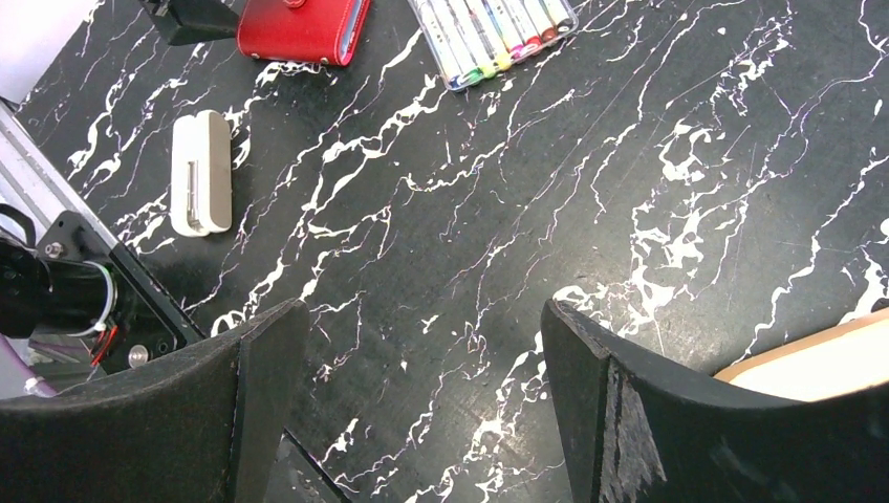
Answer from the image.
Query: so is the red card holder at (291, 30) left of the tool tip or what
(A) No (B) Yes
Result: (B) Yes
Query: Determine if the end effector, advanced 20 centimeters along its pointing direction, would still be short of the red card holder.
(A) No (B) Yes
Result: (B) Yes
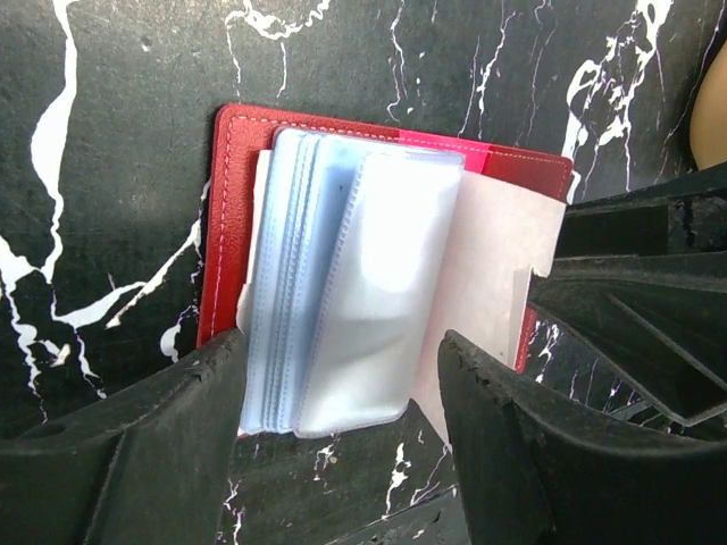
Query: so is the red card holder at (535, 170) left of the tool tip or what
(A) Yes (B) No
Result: (B) No
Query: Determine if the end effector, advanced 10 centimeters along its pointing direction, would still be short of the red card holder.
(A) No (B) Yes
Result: (A) No
